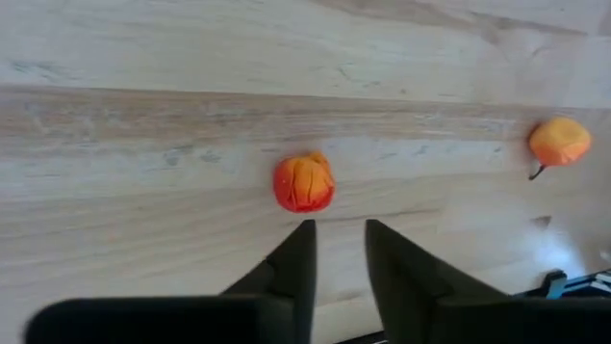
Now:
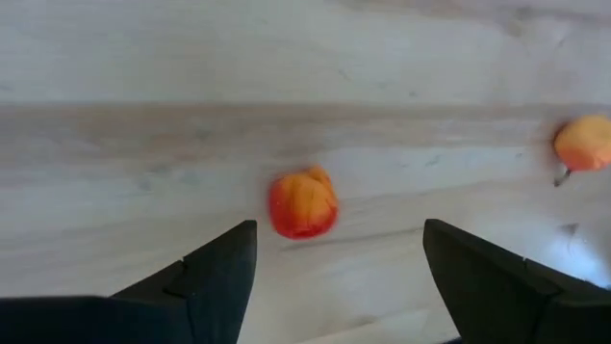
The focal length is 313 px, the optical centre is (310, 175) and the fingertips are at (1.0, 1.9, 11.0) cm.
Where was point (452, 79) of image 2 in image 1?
[438, 80]
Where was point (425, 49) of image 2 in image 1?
[415, 53]
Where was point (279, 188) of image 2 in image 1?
[285, 168]
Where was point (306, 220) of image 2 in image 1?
[307, 196]
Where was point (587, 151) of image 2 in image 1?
[555, 149]
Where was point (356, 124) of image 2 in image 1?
[352, 116]
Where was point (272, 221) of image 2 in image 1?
[277, 196]
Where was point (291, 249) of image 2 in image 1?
[292, 223]
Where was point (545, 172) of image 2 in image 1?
[520, 167]
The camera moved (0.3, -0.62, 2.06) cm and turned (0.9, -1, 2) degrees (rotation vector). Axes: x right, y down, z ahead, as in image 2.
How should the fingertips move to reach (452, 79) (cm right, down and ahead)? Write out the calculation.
In image 1: (438, 80)
Lens distortion: small
Corrected for the turn = (438, 80) rotated by (-0.9, 1, -2) degrees = (440, 80)
Disparity in x = 440 - 452 = -12 px
Pixels from centre = 440 - 310 = 130 px
Depth = (focal length × move right - pixels from centre × move ahead) / disparity = (313 × 0.3 - 130 × 2.06) / (-12) = (93.9 - 267.8) / (-12) = -173.9 / (-12) = 14.5 cm
Right of the camera = (x - centre x) × depth / focal length = (452 - 310) × 14.5 / 313 = 6.6 cm
Down from the camera = (y - centre y) × depth / focal length = (79 - 175) × 14.5 / 313 = -4.4 cm
From the fingertips = (right, down, depth) - fingertips = (6.6, -4.4, 14.5) - (1.0, 1.9, 11.0) = (5.6, -6.3, 3.5) cm
Would the fingertips close on that exact spot? no
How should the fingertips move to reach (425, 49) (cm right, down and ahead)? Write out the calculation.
In image 1: (415, 53)
Lens distortion: small
Corrected for the turn = (415, 53) rotated by (-0.9, 1, -2) degrees = (416, 54)
Disparity in x = 416 - 425 = -9 px, too small to triangulate
Depth by eye ≈ 13.8 cm
Right of the camera = (x - centre x) × depth / focal length = (425 - 310) × 13.8 / 313 = 5.1 cm
Down from the camera = (y - centre y) × depth / focal length = (49 - 175) × 13.8 / 313 = -5.6 cm
From the fingertips = (right, down, depth) - fingertips = (5.1, -5.6, 13.8) - (1.0, 1.9, 11.0) = (4.1, -7.5, 2.8) cm
Would the fingertips close on that exact spot? no
